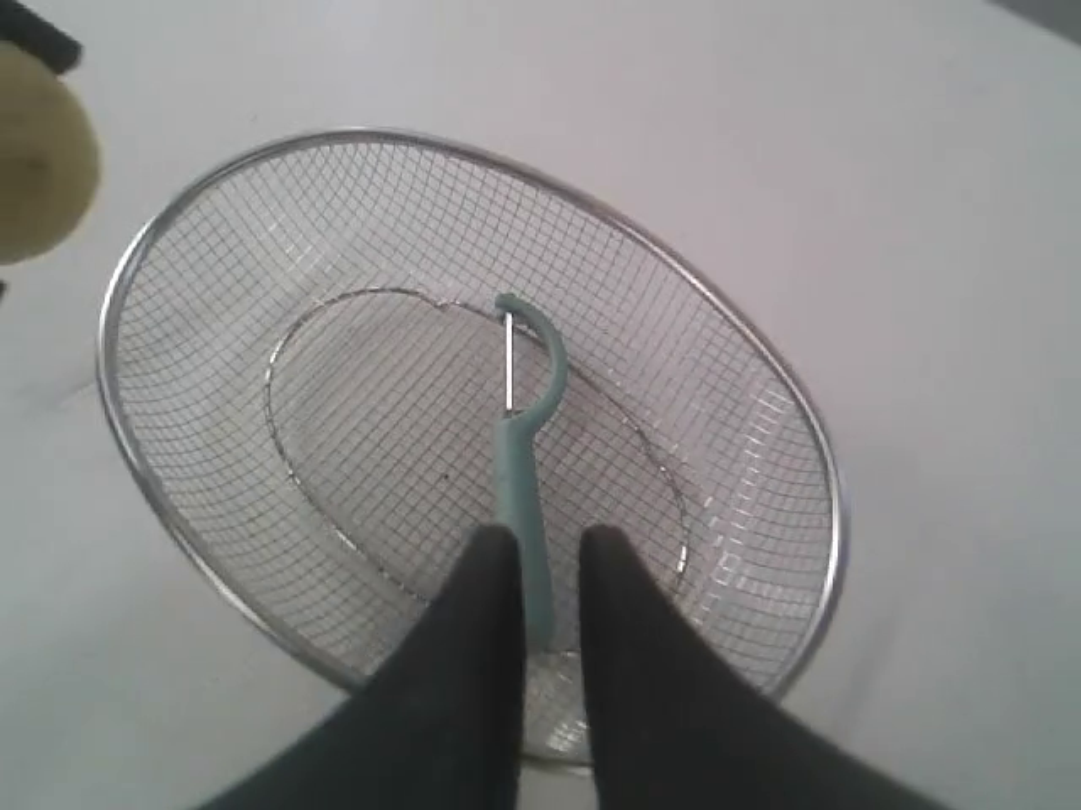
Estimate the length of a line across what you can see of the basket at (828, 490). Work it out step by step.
Real size: about 30.9 cm
Edge pixels: (154, 218), (796, 676)
Size in the image = sqrt((796 - 154)^2 + (676 - 218)^2) = 789 px
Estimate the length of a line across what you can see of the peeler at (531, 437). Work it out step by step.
Real size: about 15.7 cm
Edge pixels: (529, 652), (533, 306)
Size in the image = sqrt((533 - 529)^2 + (652 - 306)^2) = 346 px
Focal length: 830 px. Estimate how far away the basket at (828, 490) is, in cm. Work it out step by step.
Distance = focal length * real size / size in the image = 830 * 30.9 / 789 = 32.5 cm
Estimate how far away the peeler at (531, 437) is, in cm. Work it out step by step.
Distance = focal length * real size / size in the image = 830 * 15.7 / 346 = 37.7 cm
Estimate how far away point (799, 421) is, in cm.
32.7
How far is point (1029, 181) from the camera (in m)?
0.46
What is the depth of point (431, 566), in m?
0.36
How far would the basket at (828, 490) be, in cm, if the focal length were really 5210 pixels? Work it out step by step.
Distance = focal length * real size / size in the image = 5210 * 30.9 / 789 = 204.0 cm
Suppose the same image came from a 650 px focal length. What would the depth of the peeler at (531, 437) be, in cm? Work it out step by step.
Distance = focal length * real size / size in the image = 650 * 15.7 / 346 = 29.5 cm
